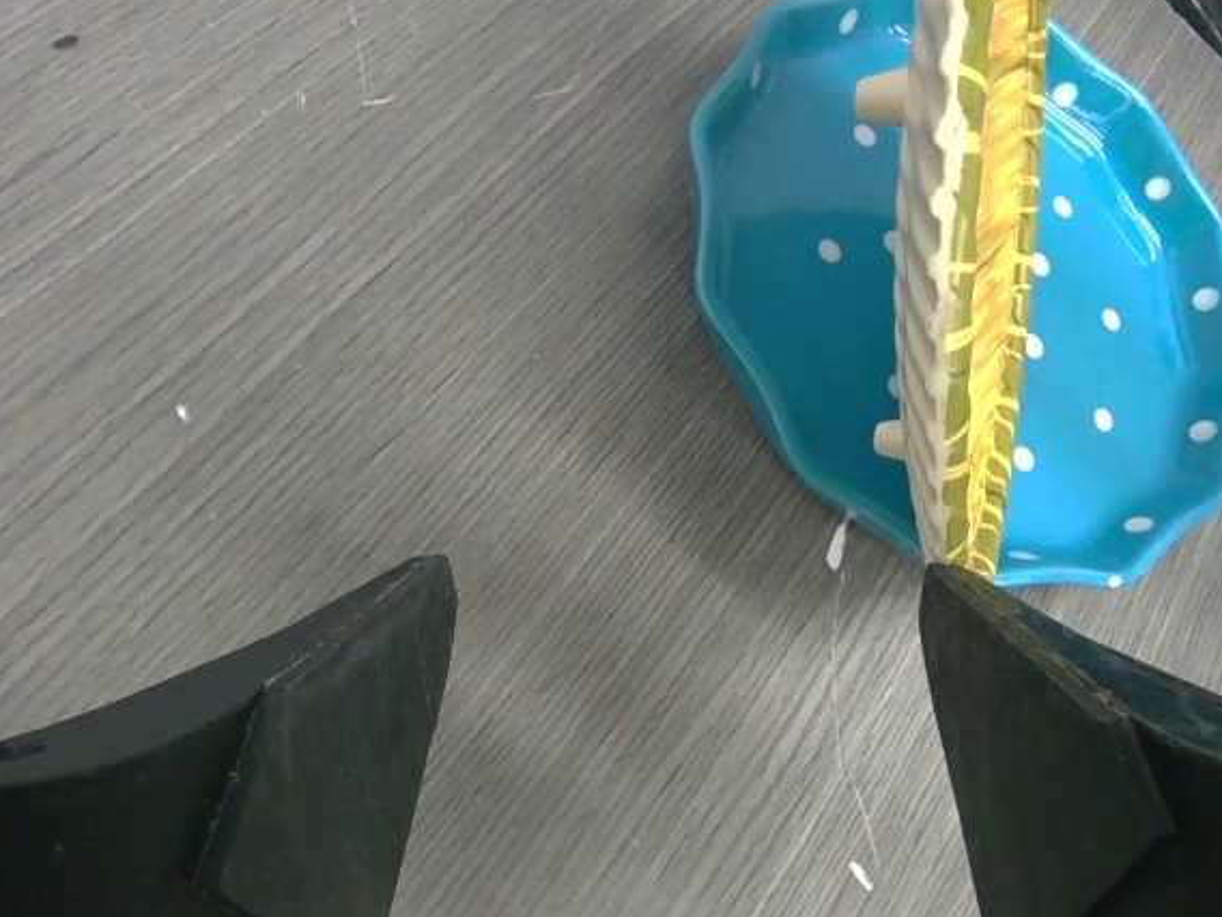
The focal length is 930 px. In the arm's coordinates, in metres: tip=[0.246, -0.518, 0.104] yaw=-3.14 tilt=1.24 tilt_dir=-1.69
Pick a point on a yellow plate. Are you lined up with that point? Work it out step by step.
Yellow plate: at (962, 278)
Spot straight below the gripper: (565, 661)
Error right in the picture ~ 0.021 m
Error up in the picture ~ 0.033 m
Picture right, in the arm's axes = (cos(yaw), sin(yaw)) = (cos(-3.14), sin(-3.14)) = (-1.000, -0.002)
Picture up, in the arm's axes = (-sin(yaw), cos(yaw)) = (0.002, -1.000)
Move = error right * picture right + error up * picture up = 0.021 * (-1.000, -0.002) + 0.033 * (0.002, -1.000) = (-0.021, -0.033) m
Goal = tip + move = (0.246, -0.518) + (-0.021, -0.033) = (0.225, -0.551) m
Length of the move = sqrt((-0.021)**2 + (-0.033)**2) = 0.039 m
Lined up (within 0.02 m)? 0.039 >= 0.02, so no
